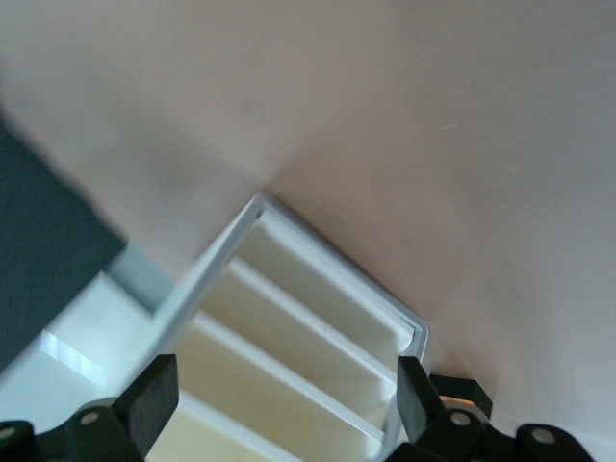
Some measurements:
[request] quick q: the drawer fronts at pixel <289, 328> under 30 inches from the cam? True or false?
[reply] True
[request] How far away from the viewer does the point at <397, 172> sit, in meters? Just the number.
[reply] 0.326
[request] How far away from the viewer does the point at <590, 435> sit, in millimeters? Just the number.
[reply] 516
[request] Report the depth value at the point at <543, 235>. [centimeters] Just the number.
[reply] 30.6
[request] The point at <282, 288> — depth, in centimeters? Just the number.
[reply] 42.2
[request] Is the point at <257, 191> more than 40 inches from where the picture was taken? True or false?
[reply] False
